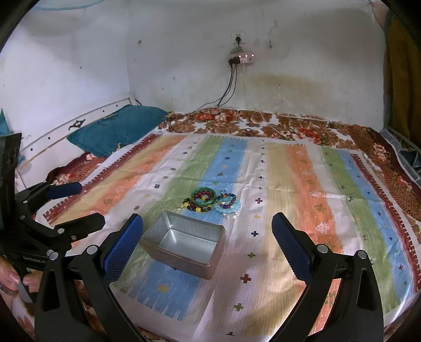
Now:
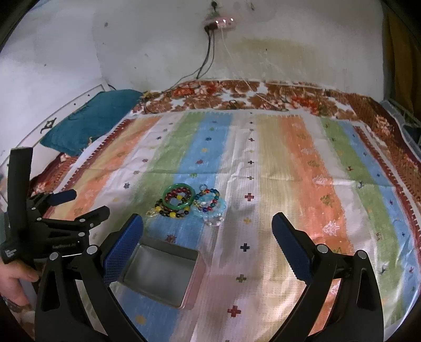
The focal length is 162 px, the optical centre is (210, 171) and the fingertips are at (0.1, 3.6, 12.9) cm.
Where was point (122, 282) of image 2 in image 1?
[151, 256]
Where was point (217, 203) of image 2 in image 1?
[234, 203]
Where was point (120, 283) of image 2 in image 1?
[149, 257]
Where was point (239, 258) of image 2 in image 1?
[250, 242]
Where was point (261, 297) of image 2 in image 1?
[266, 270]
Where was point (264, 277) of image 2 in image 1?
[269, 255]
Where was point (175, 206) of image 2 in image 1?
[200, 203]
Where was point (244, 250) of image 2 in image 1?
[253, 235]
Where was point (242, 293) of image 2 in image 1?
[252, 265]
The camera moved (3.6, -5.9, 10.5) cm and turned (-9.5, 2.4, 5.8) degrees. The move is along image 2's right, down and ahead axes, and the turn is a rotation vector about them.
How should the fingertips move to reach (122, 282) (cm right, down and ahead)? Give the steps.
In image 1: (151, 256)
Lens distortion: too large to triangulate
Depth by eye: about 21.1 cm
Right of the camera: about -15.9 cm
Down from the camera: about 20.1 cm
From the fingertips = (right, down, depth) - fingertips = (-15.9, 20.1, 21.1) - (0.1, 3.6, 12.9) = (-16.0, 16.5, 8.2) cm
Would closing now pinch that exact spot? no
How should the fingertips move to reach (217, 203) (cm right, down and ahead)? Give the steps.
In image 1: (234, 203)
Lens distortion: small
Without the rotation = (234, 203) rotated by (9.5, -2.4, -5.8) degrees = (228, 174)
Parallax in y = 174 - 203 = -29 px
Pixels from centre = 174 - 171 = 3 px
Depth = (focal length * move down - pixels from centre * move ahead) / parallax = (162 * (-5.9) - 3 * 10.5) / (-29) = (-955.8 - 31.5) / (-29) = -987.3 / (-29) = 34.0 cm
Right of the camera: about 1.6 cm
Down from the camera: about 6.6 cm
From the fingertips = (right, down, depth) - fingertips = (1.6, 6.6, 34.0) - (0.1, 3.6, 12.9) = (1.5, 3.0, 21.1) cm
Would closing now pinch that exact spot? no
